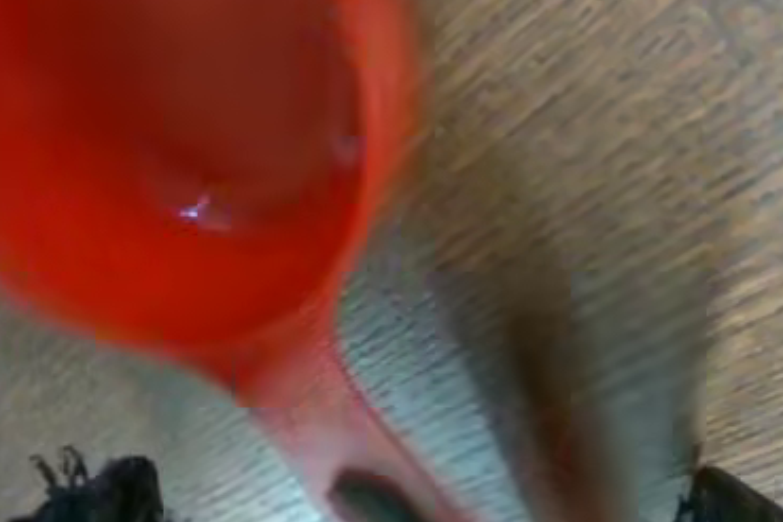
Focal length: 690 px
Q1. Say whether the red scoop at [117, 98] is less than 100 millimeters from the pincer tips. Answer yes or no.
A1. Yes

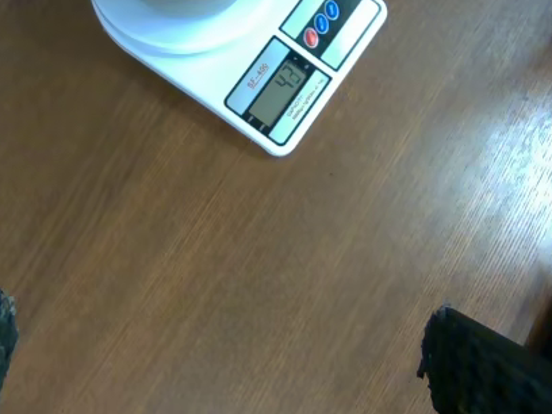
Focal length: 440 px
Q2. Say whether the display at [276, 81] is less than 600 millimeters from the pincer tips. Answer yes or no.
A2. Yes

